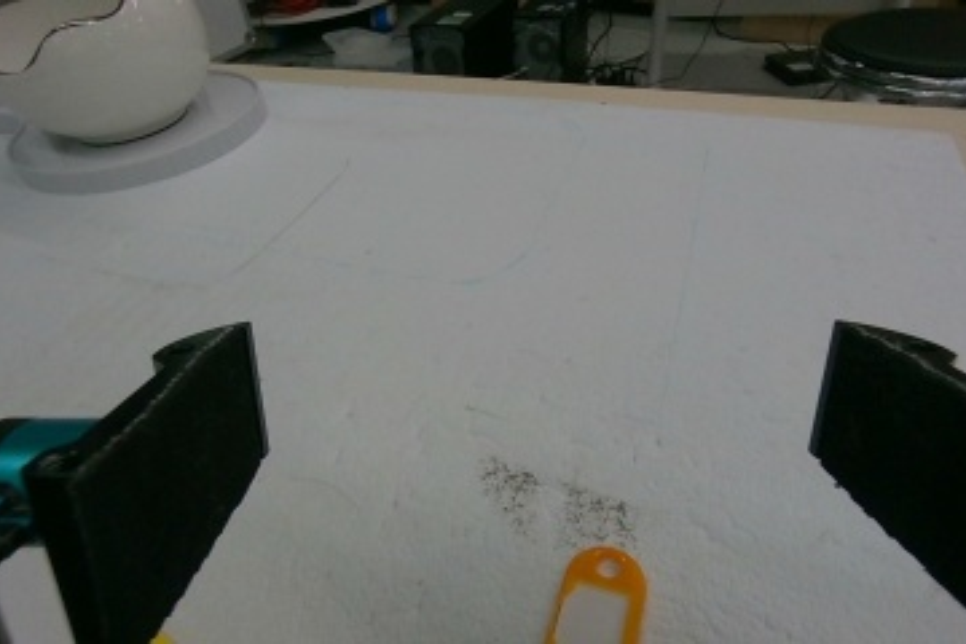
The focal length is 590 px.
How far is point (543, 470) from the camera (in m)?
0.188
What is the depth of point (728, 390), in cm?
20.4
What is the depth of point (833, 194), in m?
0.286
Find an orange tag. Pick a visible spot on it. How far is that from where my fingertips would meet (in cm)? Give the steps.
Where the fingertips would meet: pixel (521, 355), depth ≈ 11.2 cm
Orange tag: pixel (599, 610), depth ≈ 15.3 cm
Forward = object depth − fingertip depth = 15.3 − 11.2 = 4.1 cm
Right of the fingertips ≈ 2.4 cm
Down from the fingertips ≈ 7.0 cm
Distance = √(forward² + right² + down²) = √(4.1² + 2.4² + 7.0²) = 8.5 cm
